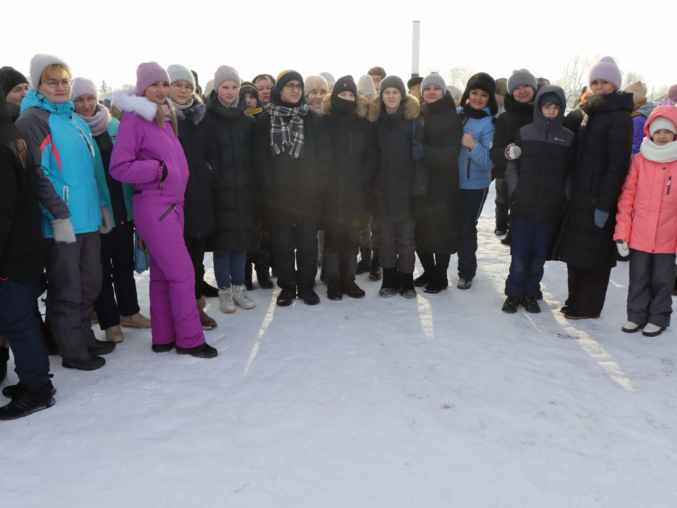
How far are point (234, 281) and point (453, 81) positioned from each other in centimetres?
5889

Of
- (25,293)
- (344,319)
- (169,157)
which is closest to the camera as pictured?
(25,293)

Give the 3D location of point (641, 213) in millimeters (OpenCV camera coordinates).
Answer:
(2422, -322, 3902)

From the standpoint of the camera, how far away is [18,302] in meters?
2.92

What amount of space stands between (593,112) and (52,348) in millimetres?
4627

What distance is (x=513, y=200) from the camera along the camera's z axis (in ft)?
14.4

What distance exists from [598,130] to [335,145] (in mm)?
2230

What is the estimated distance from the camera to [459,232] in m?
5.04

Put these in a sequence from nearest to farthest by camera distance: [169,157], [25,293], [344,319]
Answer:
1. [25,293]
2. [169,157]
3. [344,319]

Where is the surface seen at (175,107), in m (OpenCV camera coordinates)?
(-1.29, -1.16, 3.95)

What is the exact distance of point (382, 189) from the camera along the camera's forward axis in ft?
15.5

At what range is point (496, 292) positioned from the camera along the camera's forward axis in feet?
16.5

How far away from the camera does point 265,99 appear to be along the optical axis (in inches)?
238

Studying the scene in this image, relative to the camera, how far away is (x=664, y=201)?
3792 mm

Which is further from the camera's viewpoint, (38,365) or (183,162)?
(183,162)

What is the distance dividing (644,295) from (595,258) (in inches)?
19.0

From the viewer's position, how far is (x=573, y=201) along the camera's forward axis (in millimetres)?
4175

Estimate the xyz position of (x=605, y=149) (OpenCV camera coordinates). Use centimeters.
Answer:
(216, -85, 396)

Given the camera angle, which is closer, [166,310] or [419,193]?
[166,310]

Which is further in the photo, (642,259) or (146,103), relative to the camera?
(642,259)

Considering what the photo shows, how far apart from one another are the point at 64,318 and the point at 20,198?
0.96m

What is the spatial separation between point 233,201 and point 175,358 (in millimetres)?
1444

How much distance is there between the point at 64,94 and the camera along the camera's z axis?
10.5 feet
